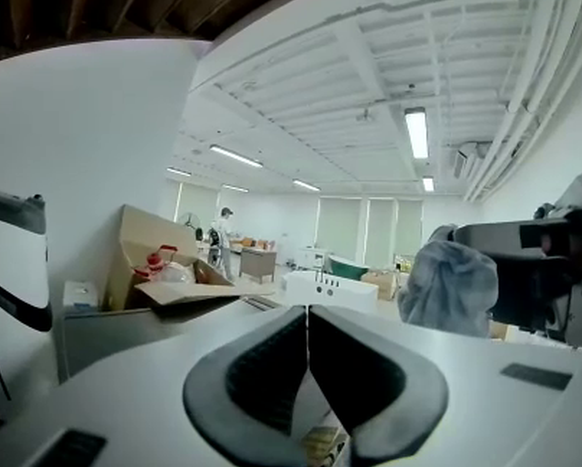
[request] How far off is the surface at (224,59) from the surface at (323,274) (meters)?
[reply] 3.29
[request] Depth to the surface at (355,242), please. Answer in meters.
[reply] 5.17
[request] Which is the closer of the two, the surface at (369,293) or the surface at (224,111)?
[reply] surface at (224,111)
